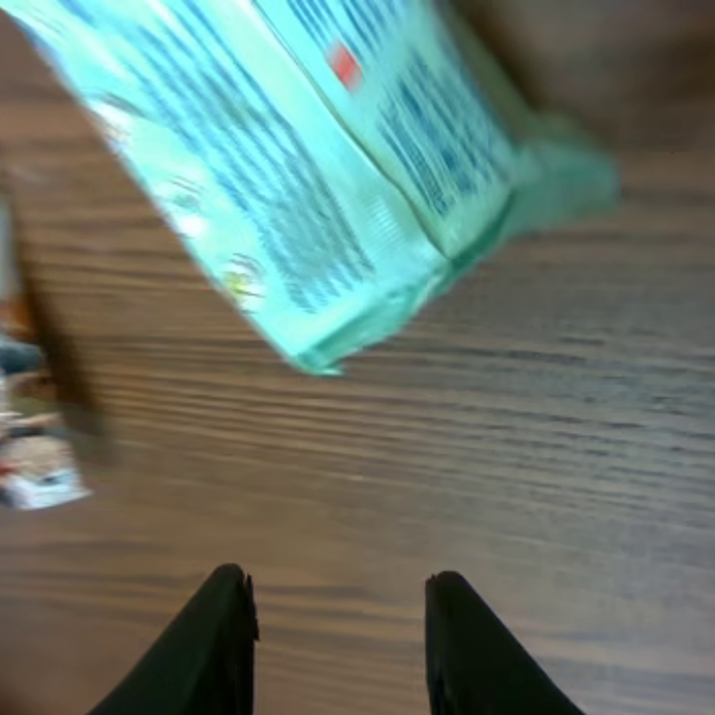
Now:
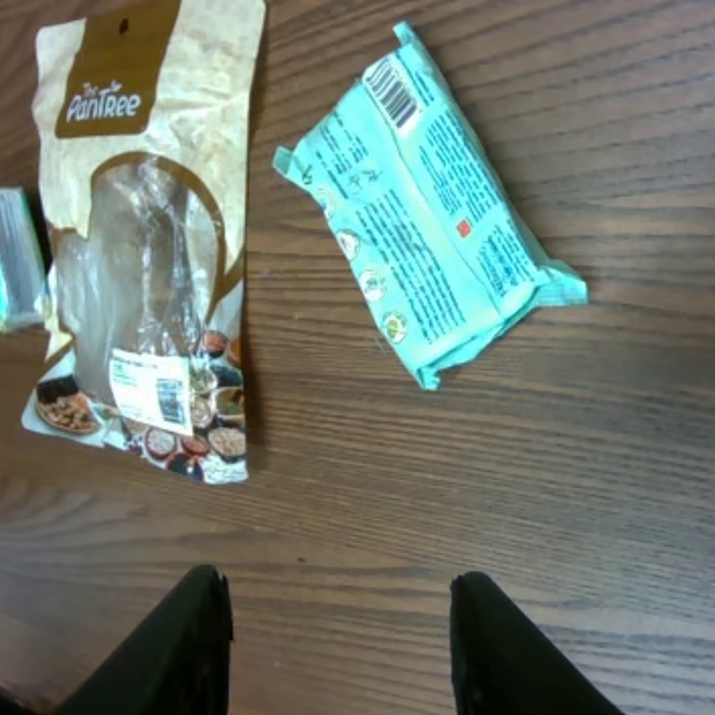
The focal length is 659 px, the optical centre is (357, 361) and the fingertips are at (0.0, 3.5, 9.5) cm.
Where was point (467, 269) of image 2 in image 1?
[363, 157]
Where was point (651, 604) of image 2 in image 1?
[706, 641]
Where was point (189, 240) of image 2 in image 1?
out of view
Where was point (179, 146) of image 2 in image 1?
out of view
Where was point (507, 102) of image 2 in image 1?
out of view
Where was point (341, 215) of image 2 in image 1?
[90, 63]
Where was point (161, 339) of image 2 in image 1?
out of view
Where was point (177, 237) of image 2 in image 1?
out of view
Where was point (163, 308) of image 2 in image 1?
out of view
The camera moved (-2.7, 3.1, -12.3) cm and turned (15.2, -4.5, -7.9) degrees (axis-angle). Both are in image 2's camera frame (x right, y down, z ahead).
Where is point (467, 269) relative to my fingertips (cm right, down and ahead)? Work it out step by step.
Same point in image 1: (363, 157)
Lens distortion: small
Without the rotation = (363, 157) rotated by (-15.2, 4.5, 7.9) degrees = (429, 343)
Shift in y = 343 - 269 = 74 px
Pixels from centre = 343 - 361 = -18 px
Depth = (focal length * move down - pixels from centre * move ahead) / shift = (659 * 3.1 - (-18) * (-12.3)) / 74 = (2042.9 - 221.4) / 74 = 1821.5 / 74 = 24.6 cm
Right of the camera = (x - centre x) * depth / focal length = (467 - 357) * 24.6 / 659 = 4.1 cm
Down from the camera = (y - centre y) * depth / focal length = (269 - 361) * 24.6 / 659 = -3.4 cm
From the fingertips = (right, down, depth) - fingertips = (4.1, -3.4, 24.6) - (0.0, 3.5, 9.5) = (4.1, -6.9, 15.1) cm
If I closed now, would that point be between the fingertips? no
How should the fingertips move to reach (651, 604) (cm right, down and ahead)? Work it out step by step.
Same point in image 1: (706, 641)
Lens distortion: small
Without the rotation = (706, 641) rotated by (-15.2, 4.5, 7.9) degrees = (784, 968)
Shift in y = 968 - 604 = 364 px
Pixels from centre = 968 - 361 = 607 px
Depth = (focal length * move down - pixels from centre * move ahead) / shift = (659 * 3.1 - 607 * (-12.3)) / 364 = (2042.9 - (-7466.1)) / 364 = 9509 / 364 = 26.1 cm
Right of the camera ≈ 11.8 cm
Down from the camera ≈ 9.7 cm
From the fingertips = (right, down, depth) - fingertips = (11.8, 9.7, 26.1) - (0.0, 3.5, 9.5) = (11.8, 6.2, 16.6) cm
If I closed now, would that point be between the fingertips? no
